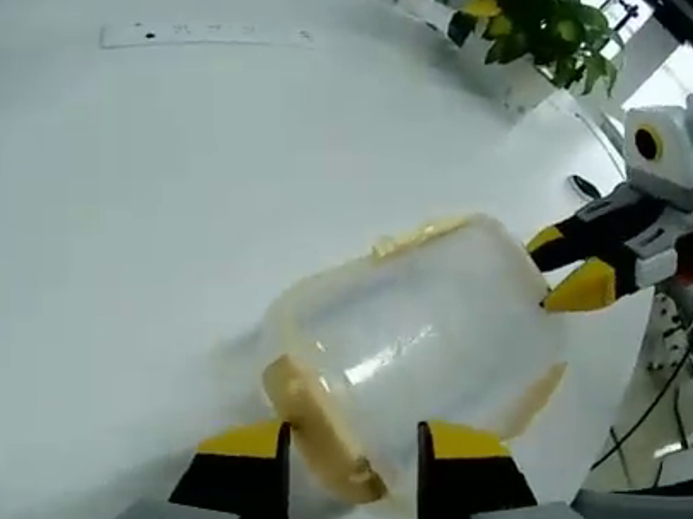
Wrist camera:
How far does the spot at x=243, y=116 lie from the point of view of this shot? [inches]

11.1

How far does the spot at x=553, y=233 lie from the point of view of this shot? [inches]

9.2

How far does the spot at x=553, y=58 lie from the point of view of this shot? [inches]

19.4

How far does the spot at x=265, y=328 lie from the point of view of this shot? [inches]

7.9

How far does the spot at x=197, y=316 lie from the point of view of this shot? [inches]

7.3

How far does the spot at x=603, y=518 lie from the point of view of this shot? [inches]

7.7

